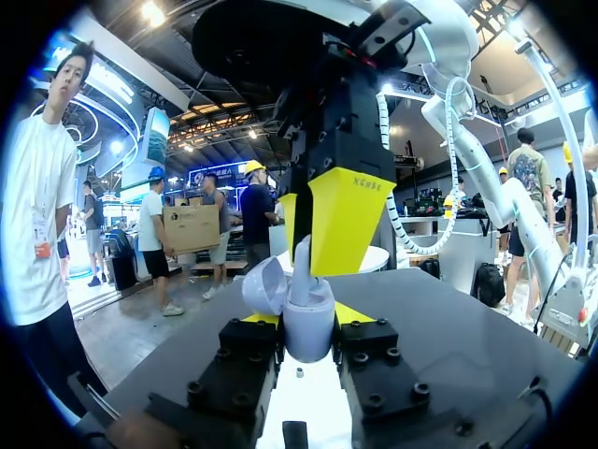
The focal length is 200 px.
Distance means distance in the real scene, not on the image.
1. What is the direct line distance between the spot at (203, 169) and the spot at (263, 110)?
about 2.61 m
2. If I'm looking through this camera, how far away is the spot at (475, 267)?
about 1.37 m
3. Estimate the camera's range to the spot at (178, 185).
about 5.23 m
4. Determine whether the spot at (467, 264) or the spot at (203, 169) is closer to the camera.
the spot at (467, 264)
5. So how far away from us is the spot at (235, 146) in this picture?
about 5.66 m
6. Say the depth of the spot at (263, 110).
about 4.91 m
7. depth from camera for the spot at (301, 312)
about 0.08 m
